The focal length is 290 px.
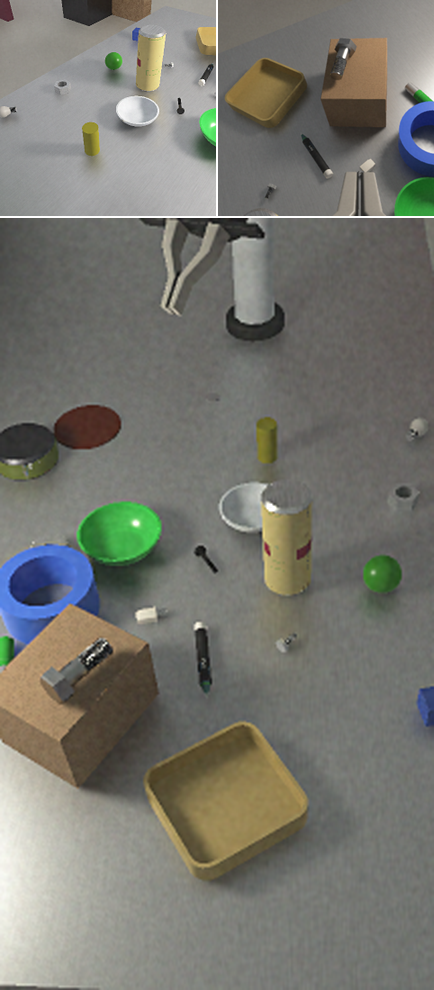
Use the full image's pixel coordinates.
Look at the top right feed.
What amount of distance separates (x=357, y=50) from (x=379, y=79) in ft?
0.248

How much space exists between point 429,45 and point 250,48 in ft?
1.294

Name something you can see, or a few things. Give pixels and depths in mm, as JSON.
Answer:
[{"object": "marker", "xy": [317, 156], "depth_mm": 489}, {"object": "bowl", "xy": [429, 199], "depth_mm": 427}, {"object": "bolt", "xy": [342, 58], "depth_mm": 467}, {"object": "box", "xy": [358, 86], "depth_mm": 462}, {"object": "battery", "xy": [416, 93], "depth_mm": 517}, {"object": "plug", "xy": [366, 167], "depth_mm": 467}]

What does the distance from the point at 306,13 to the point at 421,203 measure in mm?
1439

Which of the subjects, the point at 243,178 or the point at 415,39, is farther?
the point at 415,39

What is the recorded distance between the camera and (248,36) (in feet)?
5.401

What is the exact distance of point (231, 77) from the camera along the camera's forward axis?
643 millimetres

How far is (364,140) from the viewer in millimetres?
504

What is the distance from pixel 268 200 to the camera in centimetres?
47.8

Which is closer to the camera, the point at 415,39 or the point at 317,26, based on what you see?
the point at 415,39

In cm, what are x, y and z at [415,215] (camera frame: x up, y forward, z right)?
(-15.7, 41.8, 13.1)

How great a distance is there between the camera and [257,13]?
174.2 cm

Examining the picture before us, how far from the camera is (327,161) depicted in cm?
49.6

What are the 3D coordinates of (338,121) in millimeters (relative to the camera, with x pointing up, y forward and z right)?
(-24, 514, 22)

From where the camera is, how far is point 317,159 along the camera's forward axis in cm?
48.7

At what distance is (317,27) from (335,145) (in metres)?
0.306

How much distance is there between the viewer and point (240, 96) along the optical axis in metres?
0.605
